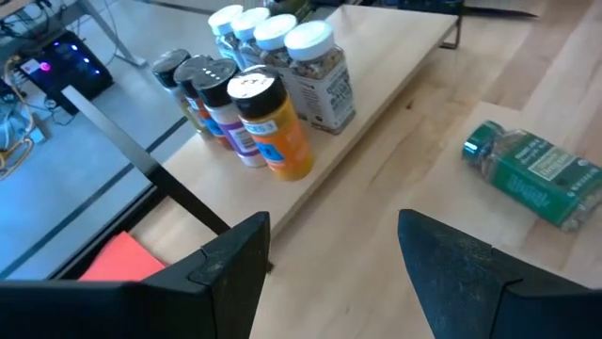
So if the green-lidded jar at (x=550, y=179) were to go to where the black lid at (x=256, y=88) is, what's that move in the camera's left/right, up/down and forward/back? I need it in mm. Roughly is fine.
233 mm left, then 71 mm up, then 4 mm back

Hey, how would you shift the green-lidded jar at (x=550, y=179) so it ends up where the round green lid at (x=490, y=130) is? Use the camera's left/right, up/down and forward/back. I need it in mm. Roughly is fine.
19 mm left, then 45 mm up, then 48 mm forward

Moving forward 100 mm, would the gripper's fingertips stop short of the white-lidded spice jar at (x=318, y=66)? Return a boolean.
true

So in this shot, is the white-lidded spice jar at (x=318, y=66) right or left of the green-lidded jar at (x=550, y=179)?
left

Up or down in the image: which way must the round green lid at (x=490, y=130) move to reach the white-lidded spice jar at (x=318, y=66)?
up

